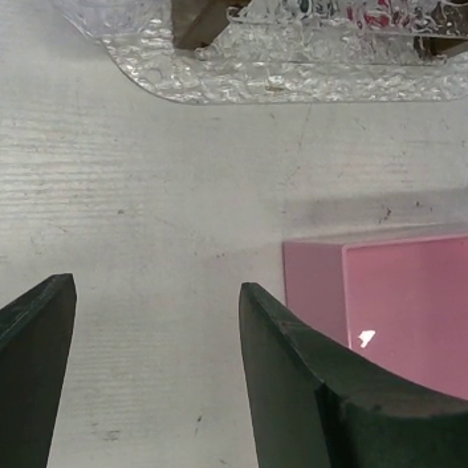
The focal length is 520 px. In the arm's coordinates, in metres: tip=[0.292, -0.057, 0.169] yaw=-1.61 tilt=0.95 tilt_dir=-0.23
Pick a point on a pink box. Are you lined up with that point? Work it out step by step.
Pink box: at (464, 310)
Where the gripper would land, going straight down: (97, 269)
Error right in the image ~ 0.251 m
Error up in the image ~ -0.029 m
Image right, in the arm's axes = (cos(yaw), sin(yaw)) = (cos(-1.61), sin(-1.61)) = (-0.039, -0.999)
Image up, in the arm's axes = (-sin(yaw), cos(yaw)) = (0.999, -0.039)
Move = error right * image right + error up * image up = 0.251 * (-0.039, -0.999) + (-0.029) * (0.999, -0.039) = (-0.039, -0.250) m
New position = tip + move = (0.292, -0.057) + (-0.039, -0.250) = (0.253, -0.307) m
Distance to move = sqrt((-0.039)**2 + (-0.250)**2) = 0.253 m
Lined up (within 0.02 m)? 0.253 >= 0.02, so no
